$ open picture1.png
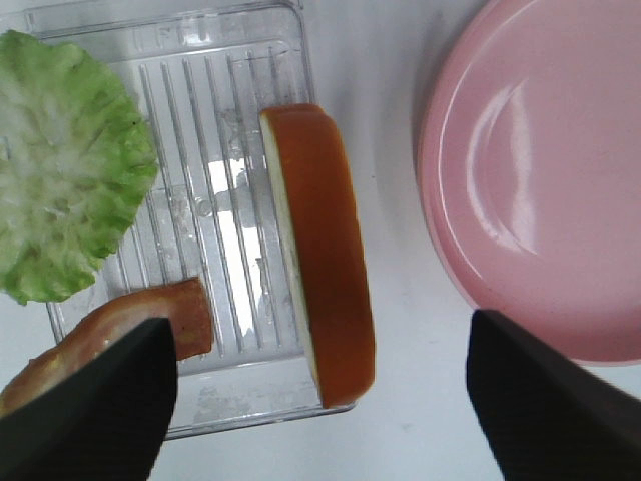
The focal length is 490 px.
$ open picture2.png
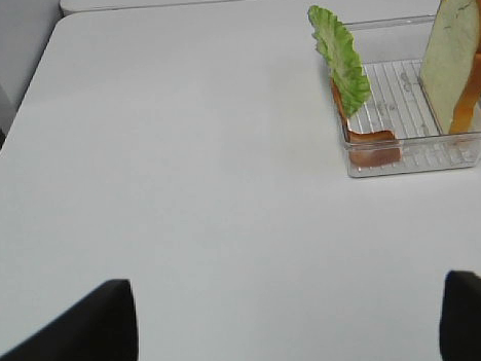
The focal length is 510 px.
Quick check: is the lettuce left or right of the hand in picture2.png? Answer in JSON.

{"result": "right"}

